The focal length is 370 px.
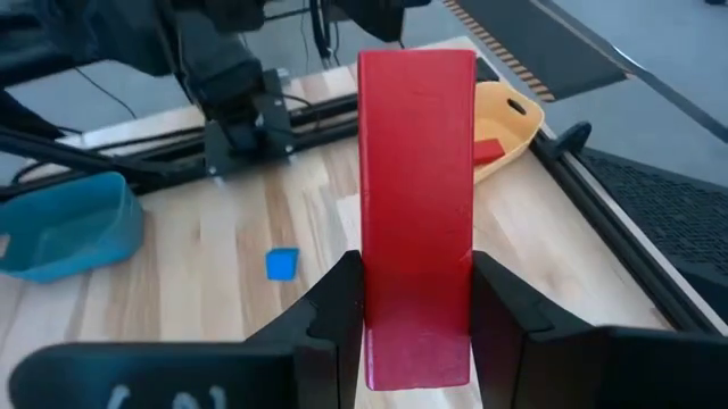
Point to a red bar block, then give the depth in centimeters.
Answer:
(415, 181), 9.7 centimeters

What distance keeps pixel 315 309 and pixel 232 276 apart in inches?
15.29

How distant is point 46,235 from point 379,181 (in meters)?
0.569

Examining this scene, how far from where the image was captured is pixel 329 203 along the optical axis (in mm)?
473

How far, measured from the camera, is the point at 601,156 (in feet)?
2.697

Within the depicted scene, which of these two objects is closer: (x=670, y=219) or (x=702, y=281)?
(x=702, y=281)

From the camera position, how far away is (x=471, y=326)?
0.083 m

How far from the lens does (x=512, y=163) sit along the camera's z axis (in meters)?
0.483

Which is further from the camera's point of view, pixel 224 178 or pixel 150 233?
pixel 224 178

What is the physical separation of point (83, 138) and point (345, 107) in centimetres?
43.1

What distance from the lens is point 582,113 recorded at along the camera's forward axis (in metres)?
1.732

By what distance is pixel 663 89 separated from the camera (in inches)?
70.81

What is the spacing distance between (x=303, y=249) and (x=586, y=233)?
325 mm

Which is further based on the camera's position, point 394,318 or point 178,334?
point 178,334

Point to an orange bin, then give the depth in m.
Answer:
(507, 119), 0.505 m

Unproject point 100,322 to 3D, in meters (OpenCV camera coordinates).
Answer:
(-0.299, 0.127, 0.404)

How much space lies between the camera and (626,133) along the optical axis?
1.628 meters

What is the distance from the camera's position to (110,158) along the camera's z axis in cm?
46.5

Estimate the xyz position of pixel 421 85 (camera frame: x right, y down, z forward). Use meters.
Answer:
(0.013, -0.031, 0.094)
